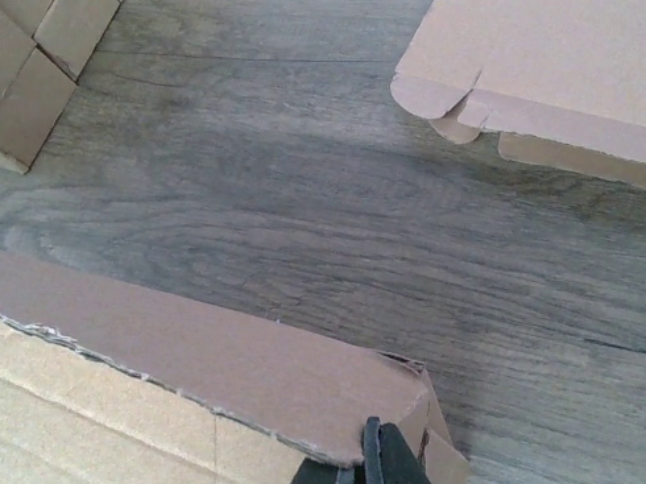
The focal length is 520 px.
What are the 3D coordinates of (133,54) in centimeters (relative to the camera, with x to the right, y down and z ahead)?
(-17.6, -17.5, 49.8)

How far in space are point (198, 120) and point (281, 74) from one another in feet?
0.259

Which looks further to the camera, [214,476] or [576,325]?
[576,325]

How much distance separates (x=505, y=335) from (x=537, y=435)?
5.8 cm

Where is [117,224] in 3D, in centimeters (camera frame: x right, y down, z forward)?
(-16.4, -1.3, 42.1)

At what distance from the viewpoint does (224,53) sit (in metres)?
0.460

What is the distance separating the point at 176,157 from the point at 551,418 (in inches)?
13.22

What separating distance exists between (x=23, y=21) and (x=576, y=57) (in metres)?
0.439

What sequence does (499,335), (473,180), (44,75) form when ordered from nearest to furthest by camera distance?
(499,335) → (473,180) → (44,75)

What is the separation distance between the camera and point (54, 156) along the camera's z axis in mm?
477

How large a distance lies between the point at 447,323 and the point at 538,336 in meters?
0.053

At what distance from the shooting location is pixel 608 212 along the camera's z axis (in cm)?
30.2

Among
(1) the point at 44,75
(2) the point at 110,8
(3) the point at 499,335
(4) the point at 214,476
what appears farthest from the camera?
(2) the point at 110,8

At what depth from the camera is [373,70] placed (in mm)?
401

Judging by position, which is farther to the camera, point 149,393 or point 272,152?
point 272,152

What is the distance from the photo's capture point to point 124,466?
0.454ft

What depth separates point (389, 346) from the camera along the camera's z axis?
313 mm

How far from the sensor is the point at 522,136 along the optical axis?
0.327 m

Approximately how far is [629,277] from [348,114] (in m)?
0.223

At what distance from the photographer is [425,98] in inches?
13.98

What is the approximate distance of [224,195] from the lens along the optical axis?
0.399 m

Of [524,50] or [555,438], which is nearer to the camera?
[555,438]

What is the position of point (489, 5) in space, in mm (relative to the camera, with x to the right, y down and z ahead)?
(125, -176, 385)
